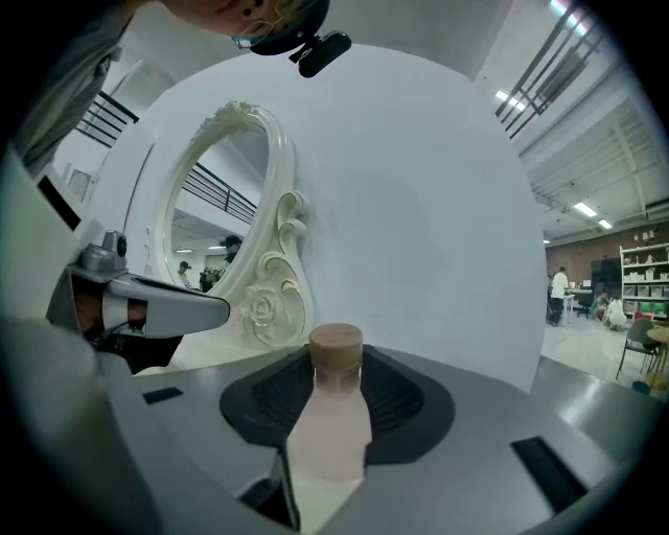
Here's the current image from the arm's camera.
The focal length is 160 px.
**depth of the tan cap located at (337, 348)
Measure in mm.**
81 mm.

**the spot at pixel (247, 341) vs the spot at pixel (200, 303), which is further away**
Probably the spot at pixel (247, 341).

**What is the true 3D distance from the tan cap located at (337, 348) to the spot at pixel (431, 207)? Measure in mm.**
~359 mm

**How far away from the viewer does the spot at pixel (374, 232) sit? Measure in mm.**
It's about 318 mm away.

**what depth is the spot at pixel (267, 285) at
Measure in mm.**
I'd estimate 295 mm.

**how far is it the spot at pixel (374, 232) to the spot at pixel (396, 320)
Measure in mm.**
Somewhere around 185 mm.

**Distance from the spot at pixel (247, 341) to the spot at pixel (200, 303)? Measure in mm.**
They're about 244 mm apart.

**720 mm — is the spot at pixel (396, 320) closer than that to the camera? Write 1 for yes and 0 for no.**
1

